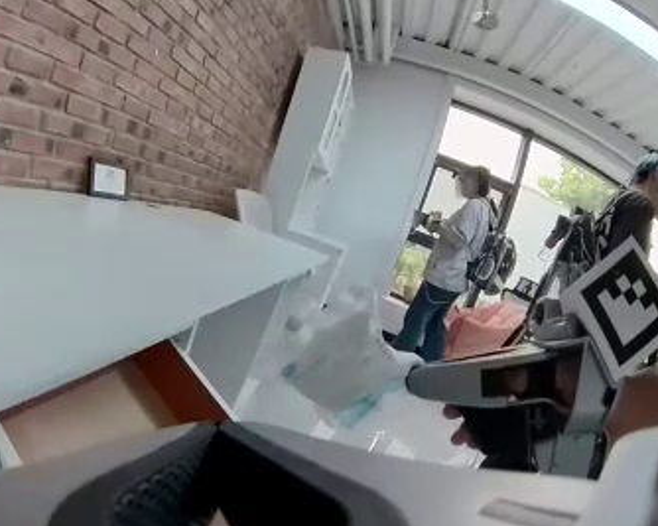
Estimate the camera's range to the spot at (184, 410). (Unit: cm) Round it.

41

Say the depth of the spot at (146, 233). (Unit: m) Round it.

0.49

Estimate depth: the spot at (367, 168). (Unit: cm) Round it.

306

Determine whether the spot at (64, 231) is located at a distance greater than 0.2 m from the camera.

Yes

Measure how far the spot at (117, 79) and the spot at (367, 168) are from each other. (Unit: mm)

2653

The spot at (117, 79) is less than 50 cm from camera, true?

No

